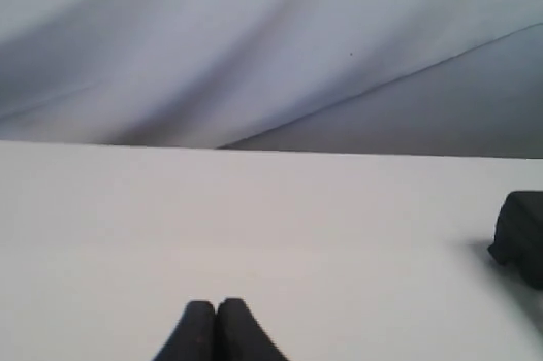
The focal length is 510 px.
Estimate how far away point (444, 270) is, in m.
0.461
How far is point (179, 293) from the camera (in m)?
0.434
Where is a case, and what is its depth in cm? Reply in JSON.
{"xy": [521, 234], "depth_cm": 43.4}
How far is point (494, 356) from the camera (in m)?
0.373
